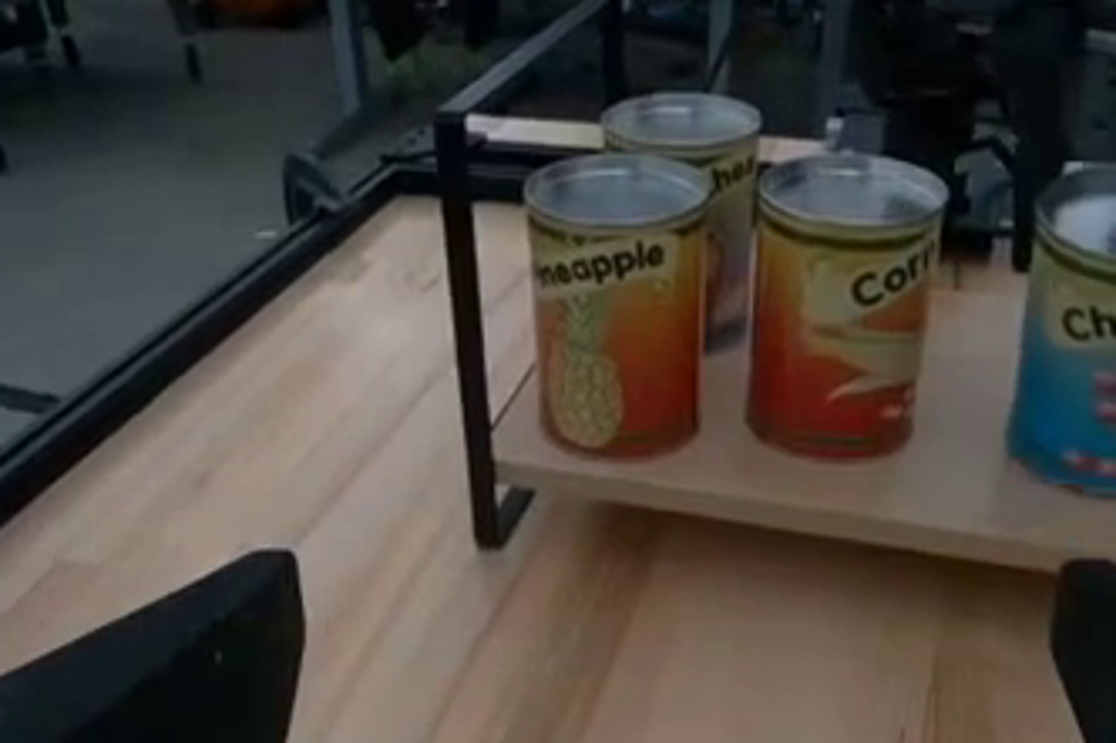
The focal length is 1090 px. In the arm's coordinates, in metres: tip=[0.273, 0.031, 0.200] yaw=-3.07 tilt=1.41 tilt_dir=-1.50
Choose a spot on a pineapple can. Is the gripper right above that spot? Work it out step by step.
Pineapple can: at (623, 300)
Where the gripper would land: below the picture
Offset right in the picture ≈ -0.003 m
Offset up in the picture ≈ 0.274 m
Picture right, in the arm's axes = (cos(yaw), sin(yaw)) = (cos(-3.07), sin(-3.07)) = (-0.997, -0.072)
Picture up, in the arm's axes = (-sin(yaw), cos(yaw)) = (0.072, -0.997)
Move = offset right × picture right + offset up × picture up = -0.003 × (-0.997, -0.072) + 0.274 × (0.072, -0.997) = (0.023, -0.273) m
New position = tip + move = (0.273, 0.031) + (0.023, -0.273) = (0.296, -0.242) m
Distance to move = √(0.023² + (-0.273)²) = 0.274 m
Lined up (within 0.02 m)? 0.274 ≥ 0.02, so no
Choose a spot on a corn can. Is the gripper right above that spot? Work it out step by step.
Corn can: at (845, 300)
Where the gripper would land: below the picture
Offset right in the picture ≈ 0.075 m
Offset up in the picture ≈ 0.272 m
Picture right, in the arm's axes = (cos(yaw), sin(yaw)) = (cos(-3.07), sin(-3.07)) = (-0.997, -0.072)
Picture up, in the arm's axes = (-sin(yaw), cos(yaw)) = (0.072, -0.997)
Move = offset right × picture right + offset up × picture up = 0.075 × (-0.997, -0.072) + 0.272 × (0.072, -0.997) = (-0.055, -0.277) m
New position = tip + move = (0.273, 0.031) + (-0.055, -0.277) = (0.218, -0.246) m
Distance to move = √((-0.055)² + (-0.277)²) = 0.282 m
Lined up (within 0.02 m)? 0.282 ≥ 0.02, so no
